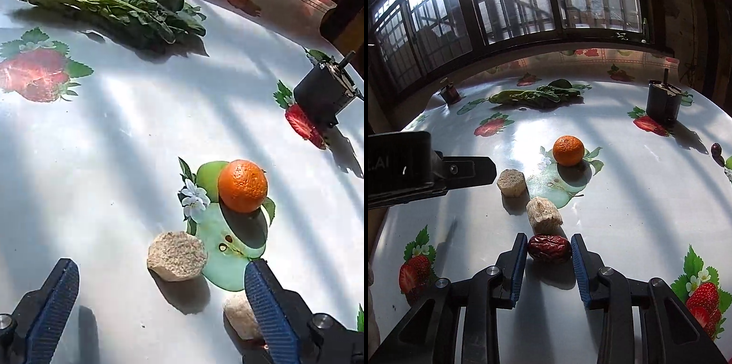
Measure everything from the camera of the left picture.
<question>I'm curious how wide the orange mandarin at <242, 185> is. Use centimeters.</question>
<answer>about 3.3 cm</answer>
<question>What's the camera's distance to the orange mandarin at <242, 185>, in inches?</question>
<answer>about 6.7 in</answer>
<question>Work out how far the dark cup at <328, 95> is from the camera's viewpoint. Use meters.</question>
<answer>about 0.261 m</answer>
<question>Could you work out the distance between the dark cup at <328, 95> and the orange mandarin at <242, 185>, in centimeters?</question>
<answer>about 18.5 cm</answer>
